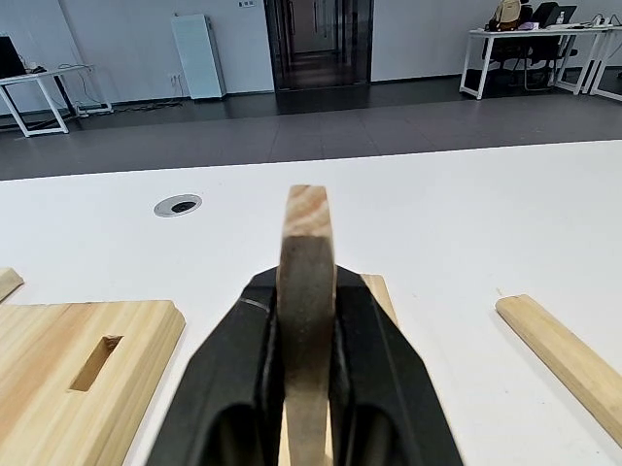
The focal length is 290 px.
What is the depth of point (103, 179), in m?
0.46
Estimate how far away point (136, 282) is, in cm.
26.0
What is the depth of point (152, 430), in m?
0.16
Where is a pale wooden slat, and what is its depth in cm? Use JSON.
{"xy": [573, 361], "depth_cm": 16.0}
